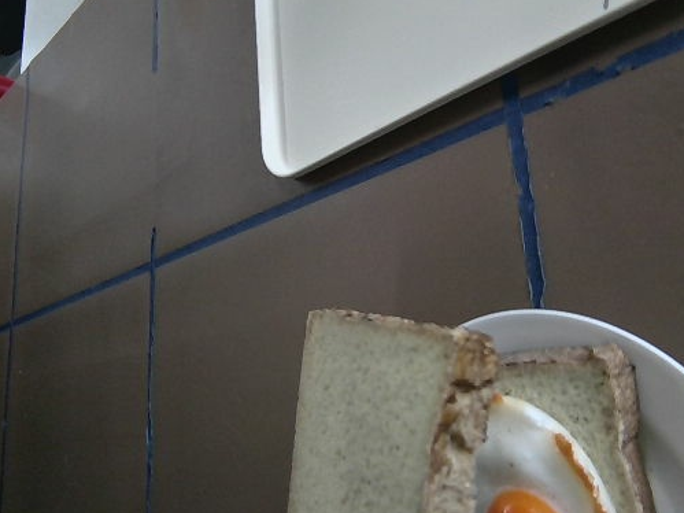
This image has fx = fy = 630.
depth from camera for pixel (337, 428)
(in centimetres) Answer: 17.7
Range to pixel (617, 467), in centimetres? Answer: 21.7
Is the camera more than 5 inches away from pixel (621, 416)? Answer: yes
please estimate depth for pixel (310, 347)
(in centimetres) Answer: 19.3
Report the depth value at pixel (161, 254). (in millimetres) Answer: 562
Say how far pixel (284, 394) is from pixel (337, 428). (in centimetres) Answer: 24.4
